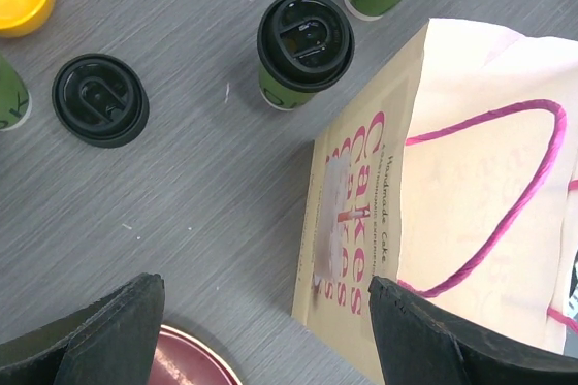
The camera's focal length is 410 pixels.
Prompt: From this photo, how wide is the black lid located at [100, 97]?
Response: 0.087m

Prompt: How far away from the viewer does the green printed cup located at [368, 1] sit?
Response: 0.446m

